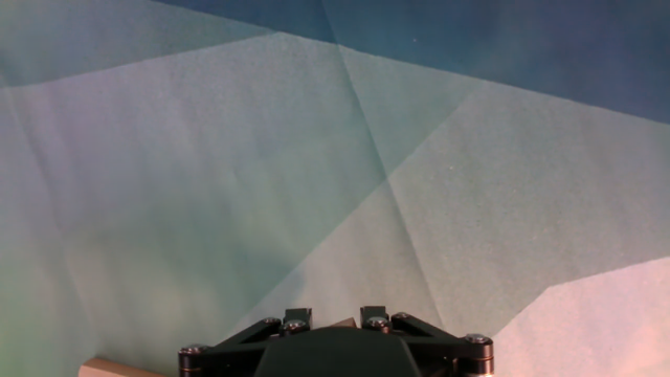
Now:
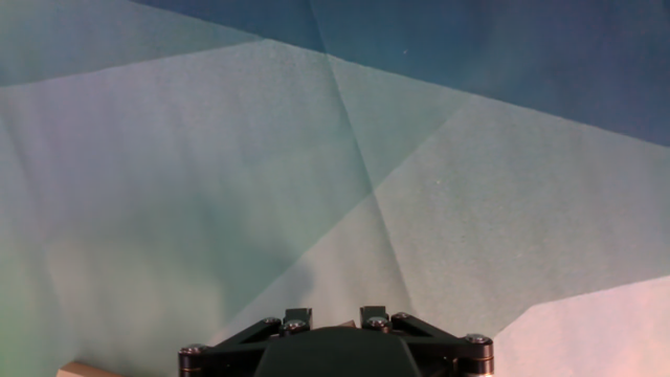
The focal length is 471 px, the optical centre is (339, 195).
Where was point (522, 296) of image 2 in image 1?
[539, 278]
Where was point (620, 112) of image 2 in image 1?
[627, 93]
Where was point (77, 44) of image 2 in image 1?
[90, 43]
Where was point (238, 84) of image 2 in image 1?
[250, 77]
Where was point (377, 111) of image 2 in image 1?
[389, 99]
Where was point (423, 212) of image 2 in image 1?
[437, 197]
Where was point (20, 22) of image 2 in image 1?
[32, 23]
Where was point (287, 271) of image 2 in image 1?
[304, 261]
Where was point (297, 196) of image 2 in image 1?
[312, 186]
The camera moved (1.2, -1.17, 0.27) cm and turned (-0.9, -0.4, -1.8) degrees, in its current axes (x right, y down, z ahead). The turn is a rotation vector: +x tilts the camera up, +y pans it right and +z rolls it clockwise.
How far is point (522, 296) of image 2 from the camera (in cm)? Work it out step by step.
In image 1: (539, 278)
Lens distortion: small
Corrected for the turn = (539, 278) rotated by (0.9, 0.4, 1.8) degrees = (540, 277)
Shift in y = 277 - 296 = -19 px
Pixels from centre = 277 - 195 = 82 px
Depth = (focal length * move down - pixels from centre * move ahead) / shift = (471 * (-1.17) - 82 * 0.27) / (-19) = (-551.07 - 22.14) / (-19) = -573.21 / (-19) = 30.2 cm
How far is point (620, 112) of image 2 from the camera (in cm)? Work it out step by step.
In image 1: (627, 93)
Lens distortion: small
Corrected for the turn = (627, 93) rotated by (0.9, 0.4, 1.8) degrees = (636, 94)
Shift in y = 94 - 112 = -18 px
Pixels from centre = 94 - 195 = -101 px
Depth = (focal length * move down - pixels from centre * move ahead) / shift = (471 * (-1.17) - (-101) * 0.27) / (-18) = (-551.07 - (-27.27)) / (-18) = -523.8 / (-18) = 29.1 cm
